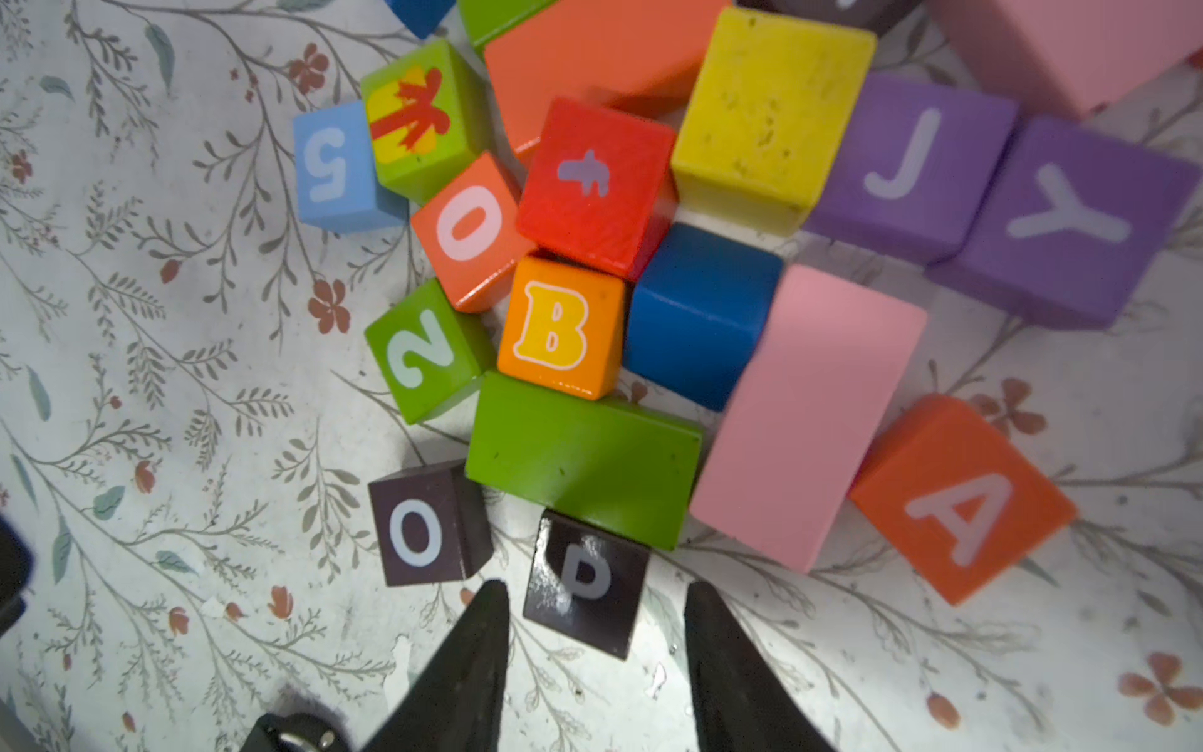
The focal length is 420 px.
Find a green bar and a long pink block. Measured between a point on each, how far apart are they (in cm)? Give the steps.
Green bar: pixel (603, 460), depth ~ 10.8 cm
Long pink block: pixel (816, 387), depth ~ 9.4 cm
Offset across the image ~ 5.1 cm
Depth offset = 10.8 - 9.4 = 1.4 cm
Straight-line distance = sqrt(offset across the image**2 + depth offset**2) = sqrt(5.1**2 + 1.4**2) = 5.3 cm
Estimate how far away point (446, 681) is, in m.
0.066
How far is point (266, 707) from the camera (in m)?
0.162
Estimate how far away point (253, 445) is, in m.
0.163
